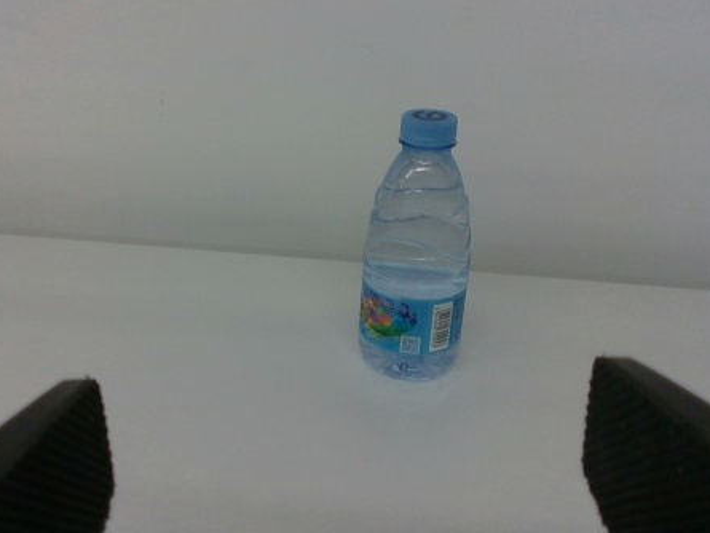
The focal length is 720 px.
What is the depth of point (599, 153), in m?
0.624
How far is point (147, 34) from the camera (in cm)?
61.5
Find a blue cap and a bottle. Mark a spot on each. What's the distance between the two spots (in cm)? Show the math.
Blue cap: pixel (426, 125), depth: about 43.0 cm
Bottle: pixel (415, 264), depth: about 44.2 cm
Offset across the image: about 8.3 cm
Depth offset = 44.2 - 43.0 = 1.2 cm
Total distance = sqrt(offset across the image^2 + depth offset^2) = sqrt(8.3^2 + 1.2^2) = 8.4 cm
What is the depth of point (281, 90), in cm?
62.7
